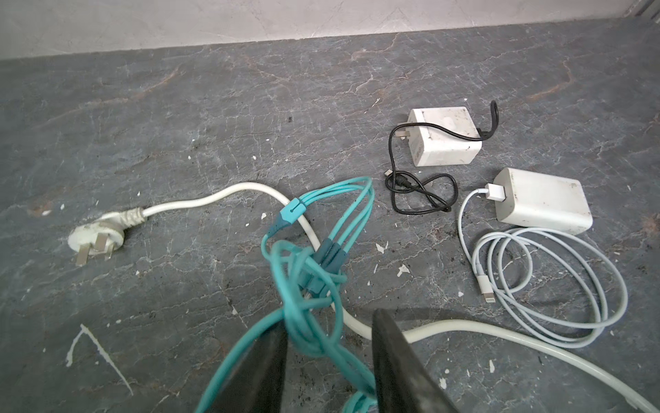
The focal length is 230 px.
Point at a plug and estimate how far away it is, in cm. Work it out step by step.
Pixel: (95, 238)
Endpoints: (100, 217), (115, 249)
Size in pixels = sqrt((115 - 100)^2 + (249 - 217)^2) = 35 px
Real size: about 2.8 cm
Depth = focal length * real size / size in pixels = 230 * 2.8 / 35 = 18.4 cm
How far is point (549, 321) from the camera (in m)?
0.173
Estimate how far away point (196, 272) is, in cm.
19.5
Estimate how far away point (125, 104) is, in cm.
30.2
